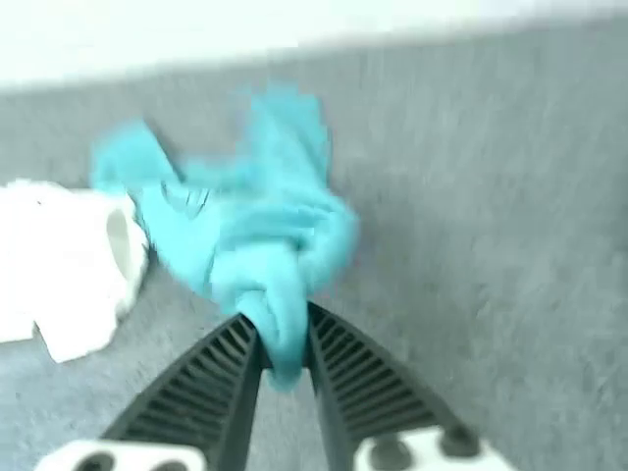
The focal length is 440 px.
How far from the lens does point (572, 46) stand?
48.2cm

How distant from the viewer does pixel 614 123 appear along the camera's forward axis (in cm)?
43.8

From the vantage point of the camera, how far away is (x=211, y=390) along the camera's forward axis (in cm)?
9.4

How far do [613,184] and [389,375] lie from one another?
0.41 m

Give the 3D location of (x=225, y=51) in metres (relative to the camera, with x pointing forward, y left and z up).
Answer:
(0.489, 0.097, 0.204)

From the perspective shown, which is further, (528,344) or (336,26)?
(336,26)

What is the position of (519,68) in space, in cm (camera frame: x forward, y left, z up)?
(47.3, -21.9, 17.9)

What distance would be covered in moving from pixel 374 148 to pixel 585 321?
235mm

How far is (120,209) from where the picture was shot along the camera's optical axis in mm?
364

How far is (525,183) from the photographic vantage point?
41.4cm

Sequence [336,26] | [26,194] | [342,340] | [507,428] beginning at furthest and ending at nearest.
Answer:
1. [336,26]
2. [26,194]
3. [507,428]
4. [342,340]

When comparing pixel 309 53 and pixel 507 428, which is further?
pixel 309 53

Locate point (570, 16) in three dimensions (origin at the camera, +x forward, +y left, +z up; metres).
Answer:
(0.499, -0.290, 0.249)

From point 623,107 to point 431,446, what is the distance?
0.50 meters

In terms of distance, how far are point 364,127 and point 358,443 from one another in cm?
40.0

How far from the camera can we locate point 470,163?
1.396 feet

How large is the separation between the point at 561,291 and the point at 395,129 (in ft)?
0.69

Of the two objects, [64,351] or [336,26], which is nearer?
[64,351]

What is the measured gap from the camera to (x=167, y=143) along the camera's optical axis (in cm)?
44.8

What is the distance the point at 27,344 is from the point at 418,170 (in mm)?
372

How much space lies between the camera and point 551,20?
1.640 ft

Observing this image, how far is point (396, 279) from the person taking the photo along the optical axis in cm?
37.8

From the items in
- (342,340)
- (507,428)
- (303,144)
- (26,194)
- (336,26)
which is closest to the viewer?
(342,340)
